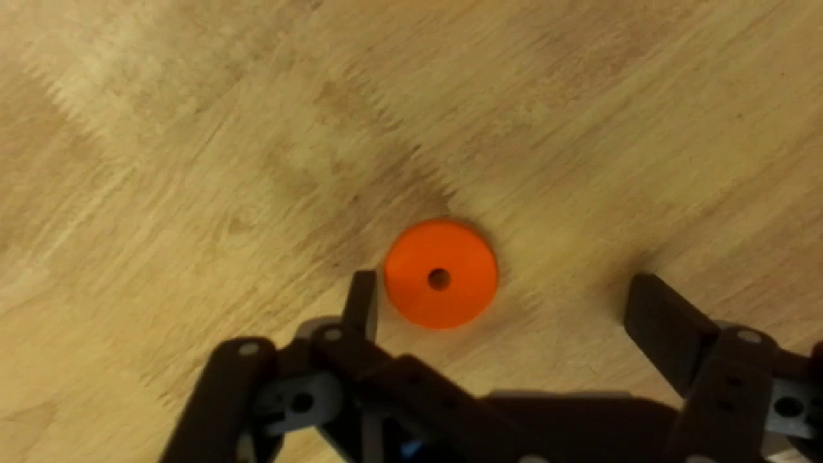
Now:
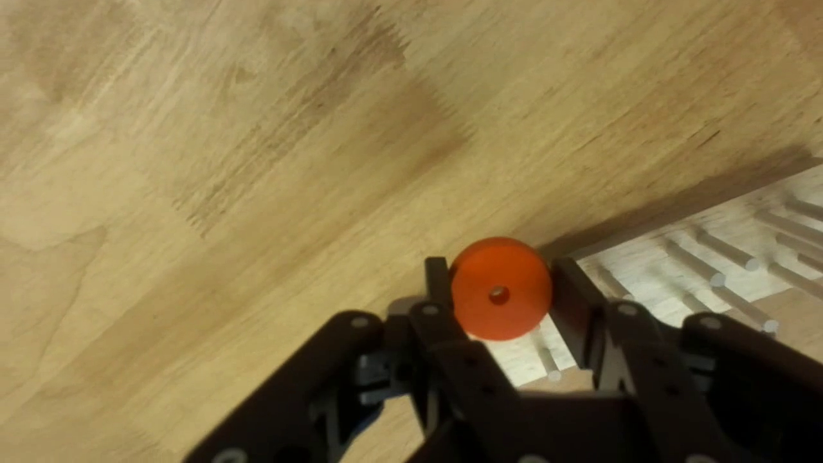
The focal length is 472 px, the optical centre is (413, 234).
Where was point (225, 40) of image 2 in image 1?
[217, 183]
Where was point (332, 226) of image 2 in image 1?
hidden
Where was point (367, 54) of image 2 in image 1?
[400, 204]
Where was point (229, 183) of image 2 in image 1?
hidden
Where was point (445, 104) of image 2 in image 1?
[501, 268]
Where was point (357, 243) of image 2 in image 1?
hidden
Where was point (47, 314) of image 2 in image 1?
out of view
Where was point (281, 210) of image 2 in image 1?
hidden
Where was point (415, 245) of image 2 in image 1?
hidden
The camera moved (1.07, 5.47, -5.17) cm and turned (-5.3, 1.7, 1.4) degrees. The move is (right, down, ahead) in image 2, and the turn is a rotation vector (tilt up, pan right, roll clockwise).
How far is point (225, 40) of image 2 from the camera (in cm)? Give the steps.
Match in image 1: (217, 183)
Lens distortion: small
With the camera's turn undone = (217, 183) rotated by (5.3, -1.7, -1.4) degrees = (196, 142)
Shift in y = 142 - 40 = 102 px
Pixels from centre = 142 - 234 = -92 px
Depth = (focal length * move down - pixels from centre * move ahead) / shift = (472 * 5.47 - (-92) * (-5.17)) / 102 = (2581.84 - 475.64) / 102 = 2106.2 / 102 = 20.6 cm
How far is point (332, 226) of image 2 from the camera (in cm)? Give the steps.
Match in image 1: hidden, so can't triangulate
Estimated depth ~ 23.1 cm
